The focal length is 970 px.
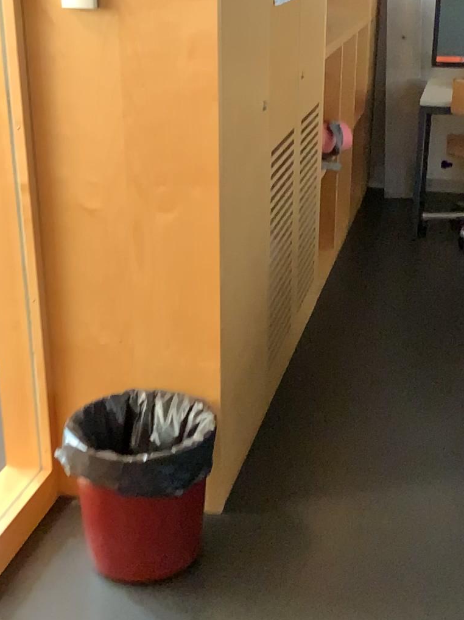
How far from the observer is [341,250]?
489 cm

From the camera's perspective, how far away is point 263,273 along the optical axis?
9.84 feet

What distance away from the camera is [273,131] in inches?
113

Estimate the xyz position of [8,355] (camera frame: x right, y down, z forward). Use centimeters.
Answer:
(-59, 12, 264)

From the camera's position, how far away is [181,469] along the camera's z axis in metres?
2.31

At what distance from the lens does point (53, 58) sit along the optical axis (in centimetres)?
233

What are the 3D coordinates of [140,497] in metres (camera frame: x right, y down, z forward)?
(-0.21, 0.43, 2.27)

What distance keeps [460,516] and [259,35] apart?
57.0 inches

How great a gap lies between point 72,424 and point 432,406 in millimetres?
1363

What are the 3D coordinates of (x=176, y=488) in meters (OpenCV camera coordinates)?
(-0.13, 0.42, 2.30)

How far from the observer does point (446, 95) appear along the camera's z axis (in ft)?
15.7

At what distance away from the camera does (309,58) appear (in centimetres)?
358

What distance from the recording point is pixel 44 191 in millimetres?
2460

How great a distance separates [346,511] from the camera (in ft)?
9.07
